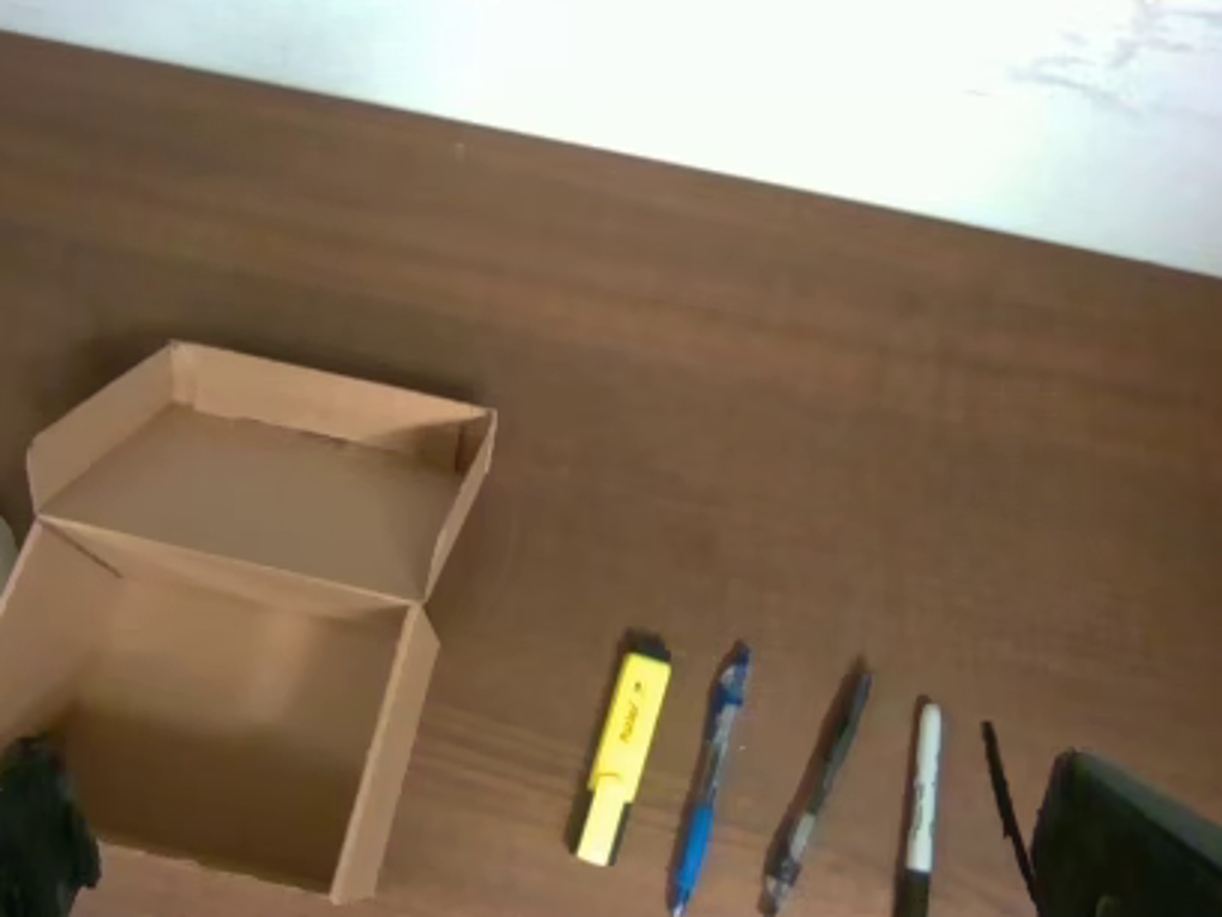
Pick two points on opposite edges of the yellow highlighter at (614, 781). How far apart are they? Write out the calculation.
Physical size: about 11.8 cm
Opposite edges: (593, 860), (652, 643)
Apparent size = sqrt((652 - 593)^2 + (860 - 643)^2) = 225 px
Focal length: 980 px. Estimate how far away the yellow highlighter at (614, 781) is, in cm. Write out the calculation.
Depth = focal length * physical size / apparent size = 980 * 11.8 / 225 = 51.4 cm
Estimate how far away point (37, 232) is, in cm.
64.1
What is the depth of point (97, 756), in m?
0.518
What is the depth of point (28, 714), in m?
0.487
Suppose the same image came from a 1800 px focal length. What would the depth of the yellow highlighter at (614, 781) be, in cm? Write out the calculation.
Depth = focal length * physical size / apparent size = 1800 * 11.8 / 225 = 94.4 cm
